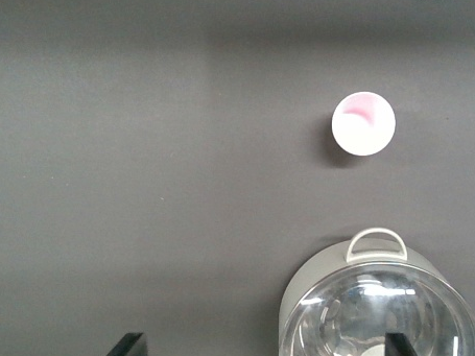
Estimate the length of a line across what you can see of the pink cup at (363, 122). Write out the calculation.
Actual size ≈ 8.1 cm
Edges: (363, 92), (363, 156)
Size in pixels = 156 − 92 = 64 px
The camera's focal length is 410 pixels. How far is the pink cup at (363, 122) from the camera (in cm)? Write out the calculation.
Depth = focal length × actual size ÷ size in pixels = 410 × 8.1 ÷ 64 = 51.9 cm
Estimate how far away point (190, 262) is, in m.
0.599
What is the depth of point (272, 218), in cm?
59.1
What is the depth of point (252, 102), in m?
0.571
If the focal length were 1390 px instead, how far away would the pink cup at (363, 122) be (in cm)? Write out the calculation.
Depth = focal length × actual size ÷ size in pixels = 1390 × 8.1 ÷ 64 = 175.9 cm
